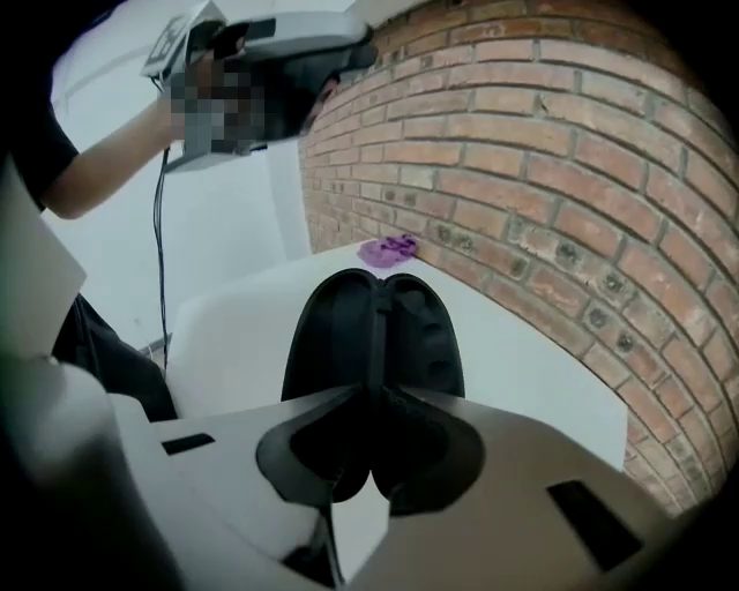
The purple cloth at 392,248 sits 16.9in from the camera.
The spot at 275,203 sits 38.8in from the camera.
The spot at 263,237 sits 46.0in from the camera.
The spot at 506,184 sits 9.0in from the camera.
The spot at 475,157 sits 9.7in from the camera.
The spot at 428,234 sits 16.1in from the camera.
